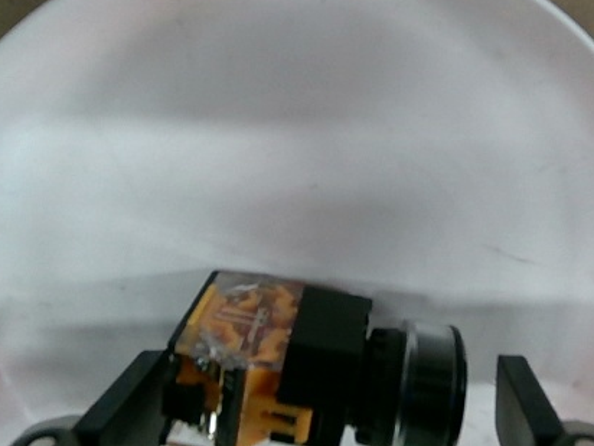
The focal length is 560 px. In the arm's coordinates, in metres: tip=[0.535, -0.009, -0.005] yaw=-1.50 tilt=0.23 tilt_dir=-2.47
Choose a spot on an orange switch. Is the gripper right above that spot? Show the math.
Orange switch: at (315, 373)
Spot straight below the gripper: (338, 368)
Error right in the image ~ -0.007 m
Error up in the image ~ 0.027 m
Image right, in the arm's axes = (cos(yaw), sin(yaw)) = (cos(-1.50), sin(-1.50)) = (0.071, -0.997)
Image up, in the arm's axes = (-sin(yaw), cos(yaw)) = (0.997, 0.071)
Move = error right * image right + error up * image up = -0.007 * (0.071, -0.997) + 0.027 * (0.997, 0.071) = (0.026, 0.009) m
New position = tip + move = (0.535, -0.009) + (0.026, 0.009) = (0.561, 0.000) m
Distance to move = sqrt(0.026**2 + 0.009**2) = 0.028 m
Lined up (within 0.02 m)? 0.028 >= 0.02, so no
